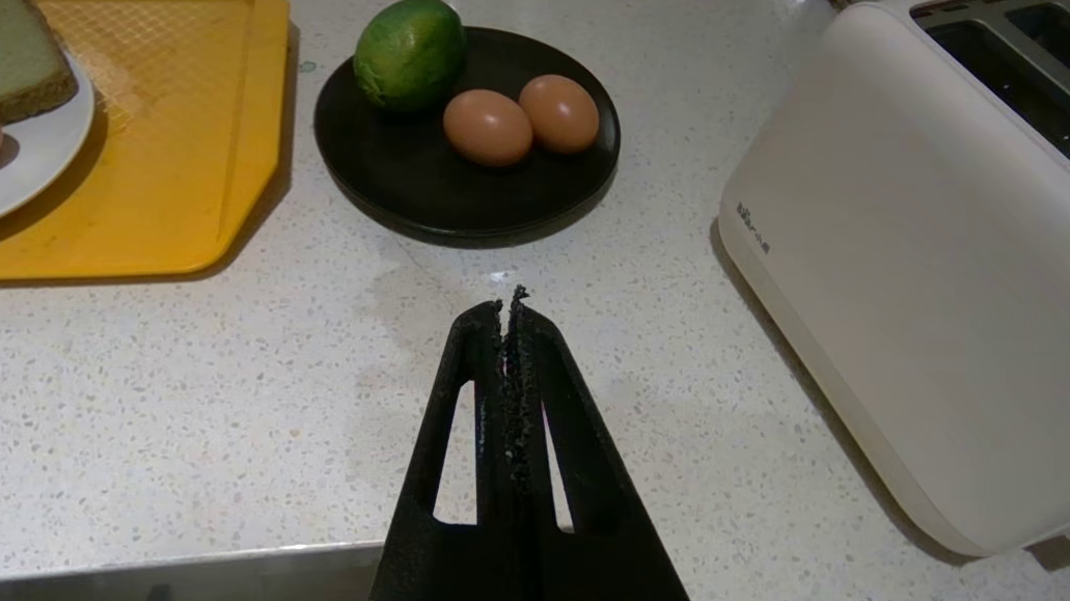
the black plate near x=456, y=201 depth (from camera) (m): 0.422
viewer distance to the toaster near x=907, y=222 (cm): 28.2
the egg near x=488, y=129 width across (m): 0.055
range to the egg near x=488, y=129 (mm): 410
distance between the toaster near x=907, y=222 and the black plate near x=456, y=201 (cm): 23.8
